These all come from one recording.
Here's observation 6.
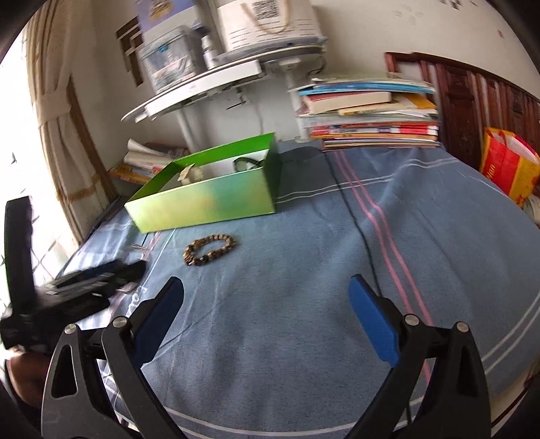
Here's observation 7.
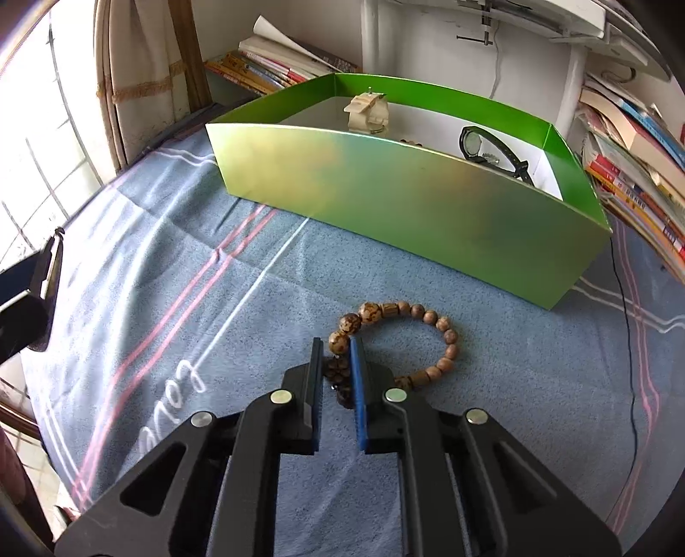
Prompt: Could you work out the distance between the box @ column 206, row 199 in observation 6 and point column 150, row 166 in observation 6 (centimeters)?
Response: 40.0cm.

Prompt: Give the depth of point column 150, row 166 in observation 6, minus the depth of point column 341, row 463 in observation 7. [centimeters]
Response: 46.1cm.

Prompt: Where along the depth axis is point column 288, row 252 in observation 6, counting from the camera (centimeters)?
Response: 23.5cm.

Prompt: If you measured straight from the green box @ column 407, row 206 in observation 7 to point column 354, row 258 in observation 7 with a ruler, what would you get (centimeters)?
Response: 4.8cm.

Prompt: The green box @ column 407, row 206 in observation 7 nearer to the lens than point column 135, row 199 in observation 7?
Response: Yes.

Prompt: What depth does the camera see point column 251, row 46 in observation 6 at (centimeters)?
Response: 31.1cm.

